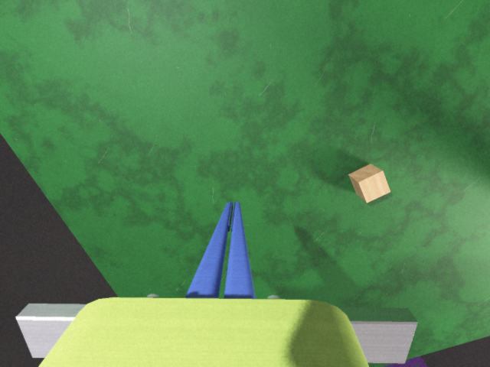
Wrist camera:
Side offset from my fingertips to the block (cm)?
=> Right: 14.0 cm.
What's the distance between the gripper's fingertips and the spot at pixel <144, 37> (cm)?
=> 20.2 cm.
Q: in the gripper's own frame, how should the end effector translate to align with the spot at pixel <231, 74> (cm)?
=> Left: 0.9 cm, then up: 8.0 cm.
